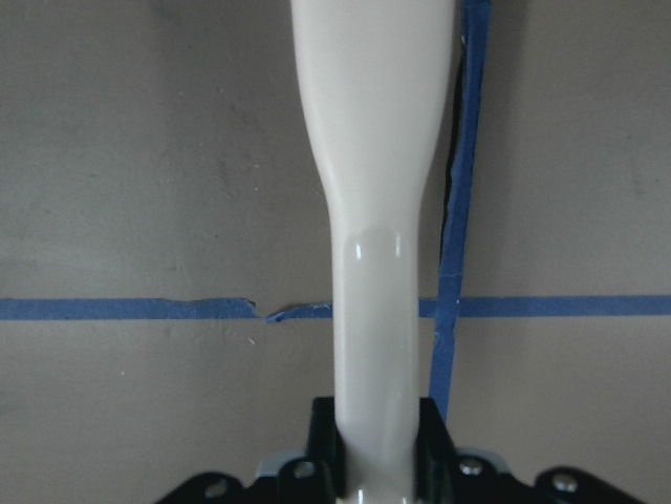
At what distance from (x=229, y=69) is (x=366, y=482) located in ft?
0.473

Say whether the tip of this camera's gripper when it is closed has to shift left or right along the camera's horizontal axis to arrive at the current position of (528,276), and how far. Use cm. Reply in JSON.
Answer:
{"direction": "right", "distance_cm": 7.0}

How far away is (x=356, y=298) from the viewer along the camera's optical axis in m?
0.130

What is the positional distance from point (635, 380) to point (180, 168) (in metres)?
0.227

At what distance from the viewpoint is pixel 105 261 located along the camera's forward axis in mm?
202

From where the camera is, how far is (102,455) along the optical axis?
23.8 centimetres

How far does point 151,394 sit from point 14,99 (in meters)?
0.136

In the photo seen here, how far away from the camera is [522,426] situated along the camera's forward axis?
0.238m

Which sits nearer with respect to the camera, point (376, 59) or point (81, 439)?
point (376, 59)

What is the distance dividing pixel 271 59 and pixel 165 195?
2.64 inches

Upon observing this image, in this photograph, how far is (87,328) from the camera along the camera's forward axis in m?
0.213

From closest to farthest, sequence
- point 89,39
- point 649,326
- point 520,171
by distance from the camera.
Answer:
point 89,39 → point 520,171 → point 649,326

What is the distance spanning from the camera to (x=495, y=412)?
23.4cm

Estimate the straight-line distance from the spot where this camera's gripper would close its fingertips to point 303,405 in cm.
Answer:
7.8

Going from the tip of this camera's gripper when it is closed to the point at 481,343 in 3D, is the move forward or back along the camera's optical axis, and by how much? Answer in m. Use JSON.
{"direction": "forward", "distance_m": 0.060}

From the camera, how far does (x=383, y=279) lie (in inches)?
5.09

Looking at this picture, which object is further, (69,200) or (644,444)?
(644,444)

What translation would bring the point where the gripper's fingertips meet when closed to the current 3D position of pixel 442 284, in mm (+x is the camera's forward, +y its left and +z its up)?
(49, -33, 45)

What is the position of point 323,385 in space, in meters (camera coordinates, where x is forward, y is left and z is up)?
(0.227, 0.008, -0.064)

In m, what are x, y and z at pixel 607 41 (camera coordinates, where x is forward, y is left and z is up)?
(0.175, -0.096, 0.075)

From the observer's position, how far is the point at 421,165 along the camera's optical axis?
0.133 meters

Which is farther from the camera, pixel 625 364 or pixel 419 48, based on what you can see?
pixel 625 364

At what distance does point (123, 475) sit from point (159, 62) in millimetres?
199

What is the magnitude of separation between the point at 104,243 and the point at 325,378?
0.369ft

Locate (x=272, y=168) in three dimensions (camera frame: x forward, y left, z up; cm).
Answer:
(18.9, 2.7, 3.1)

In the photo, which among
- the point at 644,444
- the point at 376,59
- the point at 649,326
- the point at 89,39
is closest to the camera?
the point at 376,59

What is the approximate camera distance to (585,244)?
0.669 feet
